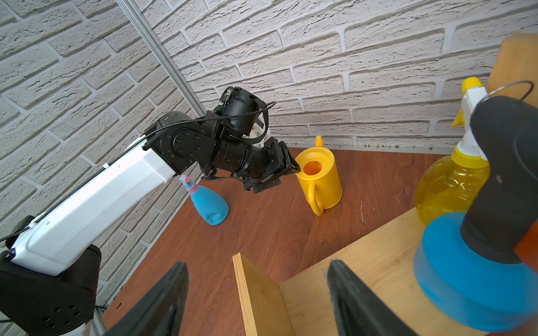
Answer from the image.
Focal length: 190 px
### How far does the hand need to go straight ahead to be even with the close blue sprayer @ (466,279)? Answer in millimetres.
54 millimetres

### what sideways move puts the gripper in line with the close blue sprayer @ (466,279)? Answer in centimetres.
right 19.6 centimetres

